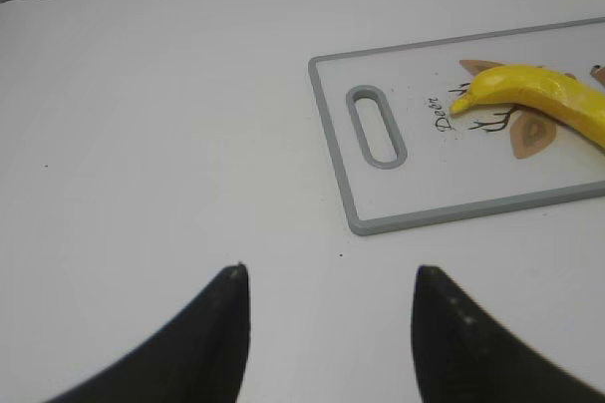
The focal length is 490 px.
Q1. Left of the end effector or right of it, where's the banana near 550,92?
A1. right

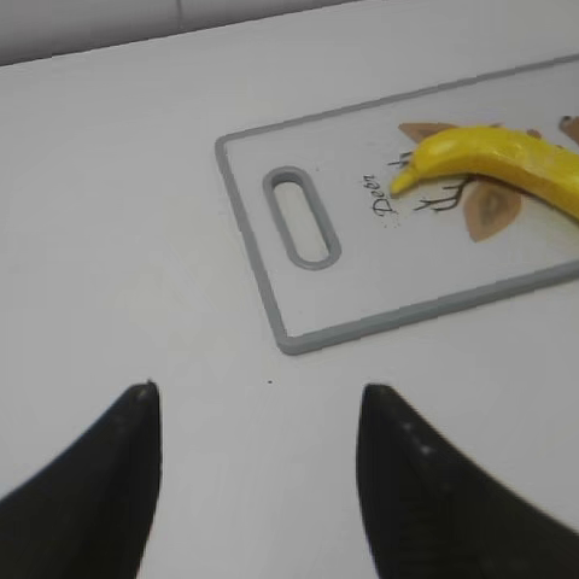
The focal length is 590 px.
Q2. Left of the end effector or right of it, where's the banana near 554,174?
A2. right

